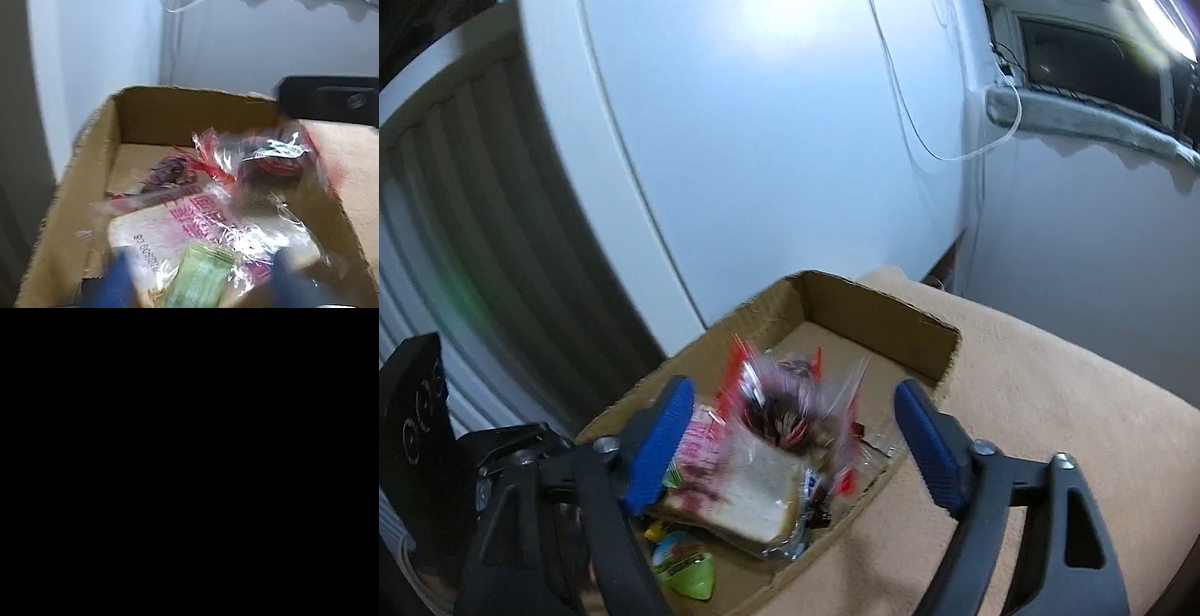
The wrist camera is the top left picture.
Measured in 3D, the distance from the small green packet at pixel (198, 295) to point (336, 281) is 100 mm.
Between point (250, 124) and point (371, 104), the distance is 198 mm.
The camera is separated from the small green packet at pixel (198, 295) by 117 mm.
